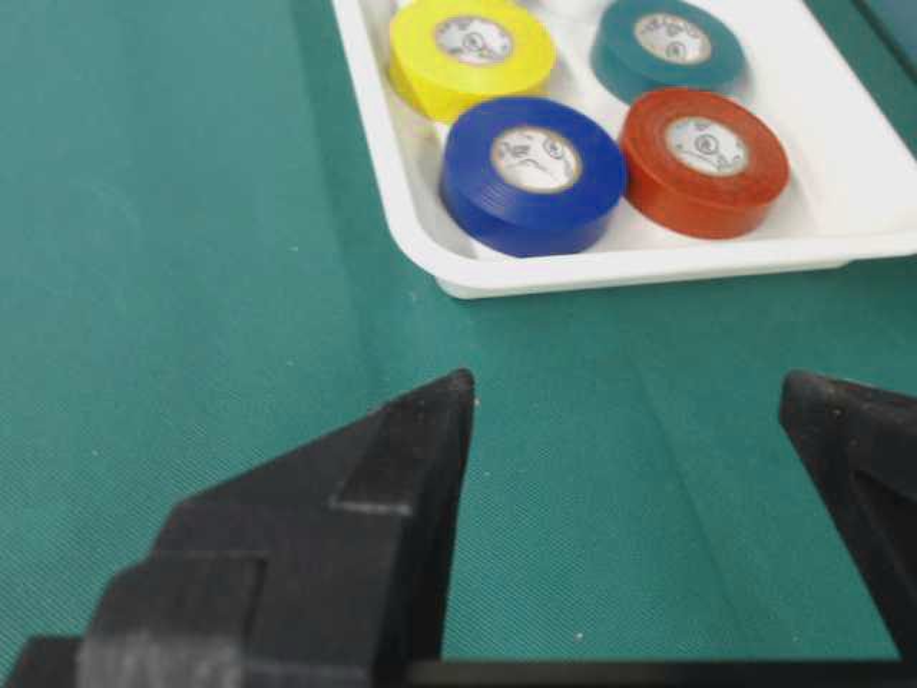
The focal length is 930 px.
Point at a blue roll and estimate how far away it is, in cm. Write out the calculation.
Pixel: (533, 172)
Opposite edges: (442, 177), (625, 177)
Size in pixels = 625 - 442 = 183 px
Actual size ≈ 7.4 cm
Depth = focal length × actual size / size in pixels = 930 × 7.4 / 183 = 37.6 cm
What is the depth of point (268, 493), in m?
0.094
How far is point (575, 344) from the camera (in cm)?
35.2
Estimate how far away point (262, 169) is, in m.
0.380
